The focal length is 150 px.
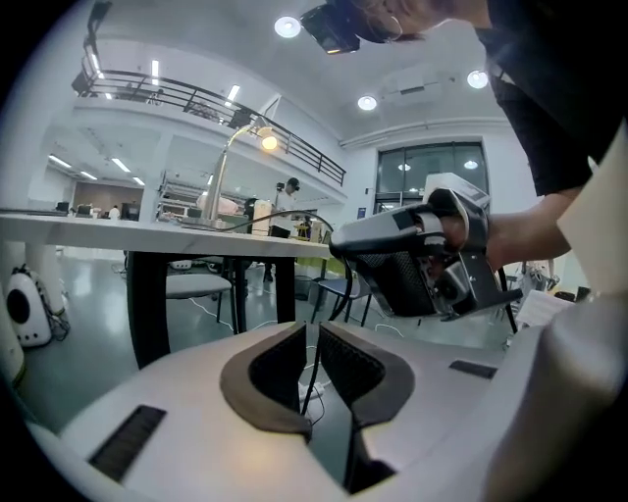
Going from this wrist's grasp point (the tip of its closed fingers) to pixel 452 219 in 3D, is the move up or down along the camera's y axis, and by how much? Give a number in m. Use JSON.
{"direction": "up", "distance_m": 0.084}

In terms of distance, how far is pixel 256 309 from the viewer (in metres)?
1.323

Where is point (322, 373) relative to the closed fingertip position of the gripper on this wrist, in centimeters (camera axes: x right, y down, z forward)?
(2.3, 63.4, 59.9)

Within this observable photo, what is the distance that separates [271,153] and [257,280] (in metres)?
2.643

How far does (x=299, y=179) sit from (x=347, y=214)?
208.6 centimetres

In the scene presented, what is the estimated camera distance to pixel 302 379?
644 millimetres

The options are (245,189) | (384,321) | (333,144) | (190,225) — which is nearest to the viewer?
(190,225)

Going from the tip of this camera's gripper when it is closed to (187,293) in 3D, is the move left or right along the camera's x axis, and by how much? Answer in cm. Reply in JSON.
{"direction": "left", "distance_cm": 59.6}

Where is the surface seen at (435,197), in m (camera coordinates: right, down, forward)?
(0.107, -0.050, 0.110)

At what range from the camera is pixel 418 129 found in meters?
3.052

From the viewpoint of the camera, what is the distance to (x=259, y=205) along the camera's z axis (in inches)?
26.05

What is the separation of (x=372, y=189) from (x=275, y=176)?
2932 millimetres

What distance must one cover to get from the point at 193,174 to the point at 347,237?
497.8cm

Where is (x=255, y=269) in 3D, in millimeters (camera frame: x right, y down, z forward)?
(-1210, 334, 2807)

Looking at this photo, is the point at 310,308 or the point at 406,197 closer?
the point at 310,308

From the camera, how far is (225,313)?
1.123 metres

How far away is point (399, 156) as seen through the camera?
12.833 feet

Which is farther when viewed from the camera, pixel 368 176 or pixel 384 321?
pixel 368 176

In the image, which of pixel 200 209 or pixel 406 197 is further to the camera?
pixel 406 197

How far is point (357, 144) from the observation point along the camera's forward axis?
436.2 centimetres

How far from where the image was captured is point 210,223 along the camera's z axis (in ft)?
1.029

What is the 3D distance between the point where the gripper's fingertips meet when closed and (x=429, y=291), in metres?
0.099

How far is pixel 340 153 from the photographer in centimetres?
472.4

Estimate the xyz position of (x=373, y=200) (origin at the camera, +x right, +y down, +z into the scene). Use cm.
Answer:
(177.6, -163.4, 437.6)

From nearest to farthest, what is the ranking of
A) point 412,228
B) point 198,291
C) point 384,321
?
point 412,228 < point 198,291 < point 384,321

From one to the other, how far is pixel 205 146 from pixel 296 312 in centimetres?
327.2

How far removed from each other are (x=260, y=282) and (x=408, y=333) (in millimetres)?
1952
